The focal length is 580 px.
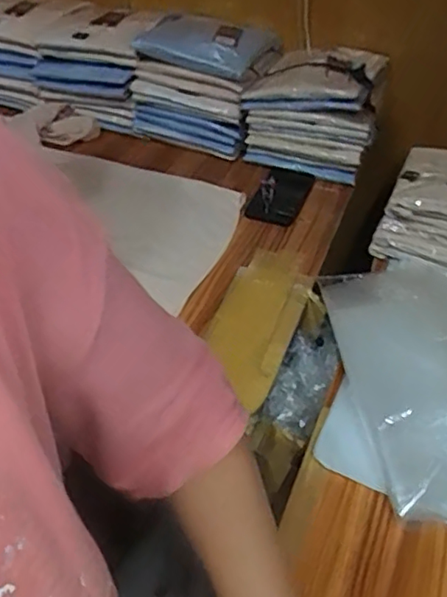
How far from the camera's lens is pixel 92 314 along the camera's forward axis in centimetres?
27.7

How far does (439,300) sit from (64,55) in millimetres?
876

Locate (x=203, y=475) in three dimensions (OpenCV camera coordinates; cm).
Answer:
(-1.3, 12.0, 39.8)

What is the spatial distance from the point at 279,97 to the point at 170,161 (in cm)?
26.5

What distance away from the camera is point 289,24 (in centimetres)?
114.5

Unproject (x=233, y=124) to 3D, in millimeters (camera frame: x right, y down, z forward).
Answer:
(18, -320, 1069)

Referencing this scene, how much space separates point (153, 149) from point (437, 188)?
22.61 inches

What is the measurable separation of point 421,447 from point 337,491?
0.094m

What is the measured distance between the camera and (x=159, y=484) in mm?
390

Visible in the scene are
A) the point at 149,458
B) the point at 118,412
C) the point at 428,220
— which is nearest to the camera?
the point at 118,412

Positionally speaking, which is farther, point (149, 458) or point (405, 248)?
point (405, 248)

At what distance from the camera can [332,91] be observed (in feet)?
3.219

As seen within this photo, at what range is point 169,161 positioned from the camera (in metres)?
1.169

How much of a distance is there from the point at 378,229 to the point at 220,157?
384 mm

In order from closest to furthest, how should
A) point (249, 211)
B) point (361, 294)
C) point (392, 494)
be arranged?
point (392, 494) → point (361, 294) → point (249, 211)

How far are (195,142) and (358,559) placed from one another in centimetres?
82.3

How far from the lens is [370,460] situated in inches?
23.24

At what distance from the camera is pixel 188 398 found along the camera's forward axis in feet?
1.252

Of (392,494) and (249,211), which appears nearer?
(392,494)

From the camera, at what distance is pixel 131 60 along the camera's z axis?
109.0cm

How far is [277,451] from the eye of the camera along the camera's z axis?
2.174 ft

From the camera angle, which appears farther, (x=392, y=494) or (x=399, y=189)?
(x=399, y=189)

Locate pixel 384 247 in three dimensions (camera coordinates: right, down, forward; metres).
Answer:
(0.244, -0.078, 0.875)
